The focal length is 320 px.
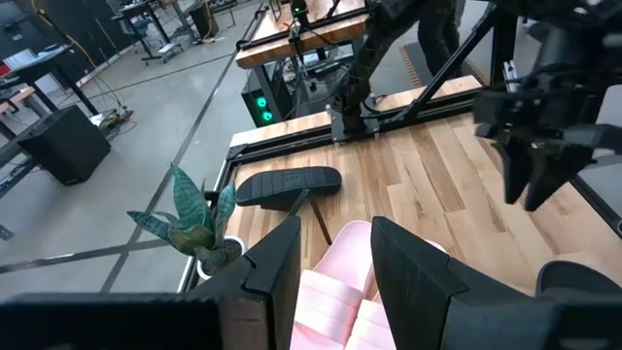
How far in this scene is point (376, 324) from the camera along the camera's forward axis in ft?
1.252

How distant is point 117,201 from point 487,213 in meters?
2.954

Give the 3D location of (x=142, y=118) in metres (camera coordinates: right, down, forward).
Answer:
(-2.175, -0.758, 3.989)

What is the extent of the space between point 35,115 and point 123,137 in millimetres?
849

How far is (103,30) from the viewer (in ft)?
15.770

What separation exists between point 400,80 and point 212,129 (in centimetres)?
191.1

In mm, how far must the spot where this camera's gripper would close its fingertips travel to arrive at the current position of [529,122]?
316

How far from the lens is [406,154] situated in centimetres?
75.3

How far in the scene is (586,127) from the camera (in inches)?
12.23

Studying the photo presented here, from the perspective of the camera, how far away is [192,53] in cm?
551.7

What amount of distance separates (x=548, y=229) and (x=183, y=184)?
2.021ft

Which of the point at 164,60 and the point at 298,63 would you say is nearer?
the point at 298,63

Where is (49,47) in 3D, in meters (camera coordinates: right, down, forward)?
(-2.966, -1.466, 3.500)

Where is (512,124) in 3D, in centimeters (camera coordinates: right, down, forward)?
(21.2, -5.6, 33.1)

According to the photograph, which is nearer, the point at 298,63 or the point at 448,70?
the point at 448,70

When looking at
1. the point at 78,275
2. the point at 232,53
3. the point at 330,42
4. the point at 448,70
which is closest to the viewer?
the point at 448,70

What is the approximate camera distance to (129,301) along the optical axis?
1.33 inches

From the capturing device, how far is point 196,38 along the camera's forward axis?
18.834 ft

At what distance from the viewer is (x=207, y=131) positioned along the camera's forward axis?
3.228m

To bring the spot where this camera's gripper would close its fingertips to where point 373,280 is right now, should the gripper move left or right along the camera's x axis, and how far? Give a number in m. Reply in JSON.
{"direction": "right", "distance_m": 0.079}

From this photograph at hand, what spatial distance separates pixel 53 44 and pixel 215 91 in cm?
182.7

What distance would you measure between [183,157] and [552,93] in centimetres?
305.6

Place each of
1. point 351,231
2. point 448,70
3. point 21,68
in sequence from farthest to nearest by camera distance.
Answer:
point 21,68
point 448,70
point 351,231

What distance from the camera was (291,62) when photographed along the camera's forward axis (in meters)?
2.780

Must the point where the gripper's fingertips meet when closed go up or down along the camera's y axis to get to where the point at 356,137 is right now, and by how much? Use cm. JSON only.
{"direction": "up", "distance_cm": 12.5}

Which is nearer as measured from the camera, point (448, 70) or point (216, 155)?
point (448, 70)

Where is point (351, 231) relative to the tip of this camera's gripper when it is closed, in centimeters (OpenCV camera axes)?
(5.4, 7.2, 42.0)
